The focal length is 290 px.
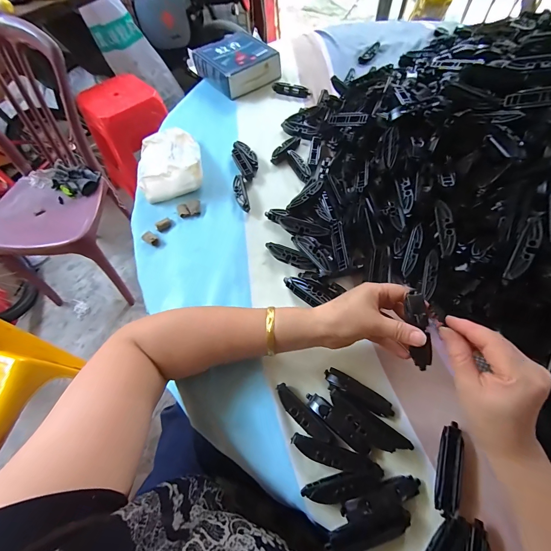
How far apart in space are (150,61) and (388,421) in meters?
2.275

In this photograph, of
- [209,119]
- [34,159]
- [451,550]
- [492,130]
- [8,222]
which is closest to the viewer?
[451,550]

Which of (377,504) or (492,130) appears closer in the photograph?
(377,504)

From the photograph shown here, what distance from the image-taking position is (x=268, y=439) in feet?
1.075

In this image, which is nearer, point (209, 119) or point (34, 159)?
point (209, 119)

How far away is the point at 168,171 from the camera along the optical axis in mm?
459

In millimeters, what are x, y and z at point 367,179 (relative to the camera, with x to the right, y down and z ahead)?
(137, -142, 438)

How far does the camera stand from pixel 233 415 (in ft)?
1.123

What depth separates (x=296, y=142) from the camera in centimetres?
54.8

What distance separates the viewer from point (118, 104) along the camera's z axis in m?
1.321

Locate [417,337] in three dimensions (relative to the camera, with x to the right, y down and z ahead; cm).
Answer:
(13.8, 6.0, 28.6)

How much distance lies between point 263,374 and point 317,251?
0.169 m

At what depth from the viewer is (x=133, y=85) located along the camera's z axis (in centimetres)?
135.0

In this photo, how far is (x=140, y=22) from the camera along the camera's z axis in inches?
75.45

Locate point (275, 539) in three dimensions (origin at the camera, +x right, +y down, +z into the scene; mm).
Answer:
(0, 250, 279)

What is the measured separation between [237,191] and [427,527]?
1.556 feet

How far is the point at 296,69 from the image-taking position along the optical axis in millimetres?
696

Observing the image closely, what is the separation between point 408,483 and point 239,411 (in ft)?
0.609

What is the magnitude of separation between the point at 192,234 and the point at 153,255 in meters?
0.067

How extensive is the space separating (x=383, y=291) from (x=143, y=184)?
1.326 ft

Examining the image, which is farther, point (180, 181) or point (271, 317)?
point (180, 181)

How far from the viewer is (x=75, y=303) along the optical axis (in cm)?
139.3

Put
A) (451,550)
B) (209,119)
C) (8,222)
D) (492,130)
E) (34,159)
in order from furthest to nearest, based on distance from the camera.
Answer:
(34,159), (8,222), (209,119), (492,130), (451,550)
